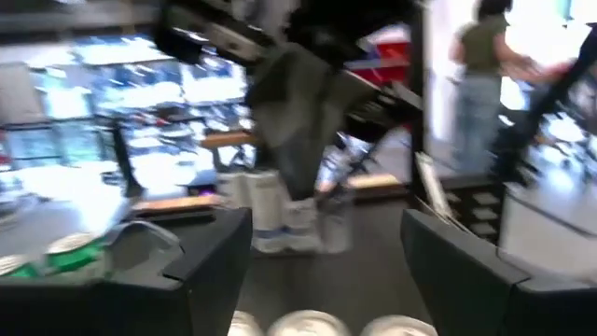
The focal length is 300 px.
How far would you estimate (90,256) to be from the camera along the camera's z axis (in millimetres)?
395

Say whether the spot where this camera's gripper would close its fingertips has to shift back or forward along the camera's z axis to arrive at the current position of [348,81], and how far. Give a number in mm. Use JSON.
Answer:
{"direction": "forward", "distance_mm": 77}

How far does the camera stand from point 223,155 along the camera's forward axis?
7.128ft

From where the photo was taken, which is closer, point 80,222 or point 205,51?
point 205,51

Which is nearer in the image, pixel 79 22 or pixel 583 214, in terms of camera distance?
pixel 583 214

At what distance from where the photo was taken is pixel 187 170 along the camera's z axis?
426.9 cm

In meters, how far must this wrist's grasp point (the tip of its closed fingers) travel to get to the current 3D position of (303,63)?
0.100

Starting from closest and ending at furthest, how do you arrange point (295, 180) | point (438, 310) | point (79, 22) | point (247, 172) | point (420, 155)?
point (438, 310)
point (295, 180)
point (247, 172)
point (420, 155)
point (79, 22)

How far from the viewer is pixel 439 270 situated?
8.1cm

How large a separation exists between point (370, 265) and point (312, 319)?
0.990 ft

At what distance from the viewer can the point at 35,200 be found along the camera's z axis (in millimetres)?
3828

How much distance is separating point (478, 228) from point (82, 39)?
484.0 cm

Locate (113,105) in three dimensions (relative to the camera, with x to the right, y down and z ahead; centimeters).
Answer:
(-257.1, -88.7, 408.9)

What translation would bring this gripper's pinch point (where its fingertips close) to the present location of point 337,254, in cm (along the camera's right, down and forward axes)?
(5.5, 13.3, 44.2)

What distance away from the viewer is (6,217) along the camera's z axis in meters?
3.409

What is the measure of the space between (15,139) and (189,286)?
18.214 ft

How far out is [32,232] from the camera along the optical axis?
2956 millimetres

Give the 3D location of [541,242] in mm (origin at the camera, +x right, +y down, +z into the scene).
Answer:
(1649, 490, 2052)

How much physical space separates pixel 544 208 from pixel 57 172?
5.752m

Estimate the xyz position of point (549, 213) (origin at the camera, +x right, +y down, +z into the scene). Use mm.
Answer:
(2019, 345, 2428)

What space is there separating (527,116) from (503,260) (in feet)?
2.740

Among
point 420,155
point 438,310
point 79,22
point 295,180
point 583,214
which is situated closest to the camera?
point 438,310

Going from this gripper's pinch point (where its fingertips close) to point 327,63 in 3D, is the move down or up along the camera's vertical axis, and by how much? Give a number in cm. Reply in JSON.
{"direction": "up", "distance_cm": 8.5}

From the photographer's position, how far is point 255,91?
0.180 metres

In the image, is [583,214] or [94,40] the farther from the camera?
[94,40]

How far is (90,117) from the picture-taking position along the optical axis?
408.9 cm

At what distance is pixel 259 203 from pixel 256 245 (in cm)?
9.0
